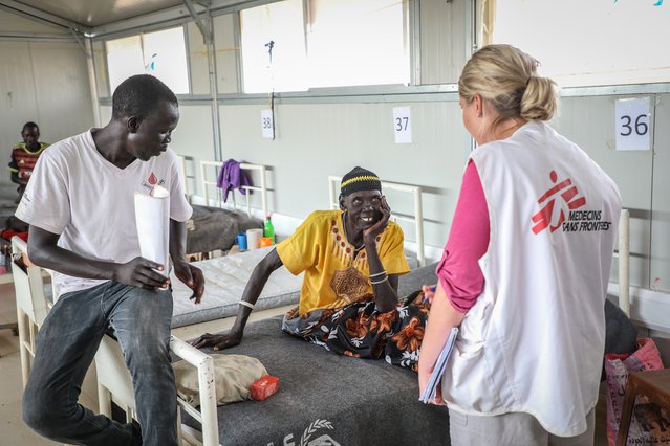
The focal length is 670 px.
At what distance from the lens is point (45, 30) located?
764 centimetres

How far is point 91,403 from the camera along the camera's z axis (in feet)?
11.6

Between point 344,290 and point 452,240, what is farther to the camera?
point 344,290

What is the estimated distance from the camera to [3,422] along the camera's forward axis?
131 inches

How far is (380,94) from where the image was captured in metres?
4.32

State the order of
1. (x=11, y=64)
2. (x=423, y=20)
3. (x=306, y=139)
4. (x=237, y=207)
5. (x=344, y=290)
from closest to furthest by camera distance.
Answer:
1. (x=344, y=290)
2. (x=423, y=20)
3. (x=306, y=139)
4. (x=237, y=207)
5. (x=11, y=64)

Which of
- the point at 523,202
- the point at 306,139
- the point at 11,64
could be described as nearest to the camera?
the point at 523,202

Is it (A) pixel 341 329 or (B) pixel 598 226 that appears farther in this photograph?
(A) pixel 341 329

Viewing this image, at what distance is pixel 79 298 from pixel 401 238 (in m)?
1.33

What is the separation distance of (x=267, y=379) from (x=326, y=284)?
24.1 inches

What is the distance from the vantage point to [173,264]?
2.46 m

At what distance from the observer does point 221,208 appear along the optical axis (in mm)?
6016

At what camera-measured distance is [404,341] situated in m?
2.61

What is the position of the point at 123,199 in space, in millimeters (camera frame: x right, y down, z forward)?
(-681, -76, 2164)

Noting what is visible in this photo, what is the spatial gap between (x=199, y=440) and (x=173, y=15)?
4.93m

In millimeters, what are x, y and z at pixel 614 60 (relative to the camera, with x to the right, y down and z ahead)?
(1271, -740, 3057)

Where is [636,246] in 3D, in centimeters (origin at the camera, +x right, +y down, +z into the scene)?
(141, 11, 314)

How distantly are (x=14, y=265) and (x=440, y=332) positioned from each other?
2370 millimetres

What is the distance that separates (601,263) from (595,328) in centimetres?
15

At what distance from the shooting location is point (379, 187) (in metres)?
2.77

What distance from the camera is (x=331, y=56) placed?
15.5ft

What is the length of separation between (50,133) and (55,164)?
640cm

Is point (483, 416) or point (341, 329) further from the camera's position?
point (341, 329)
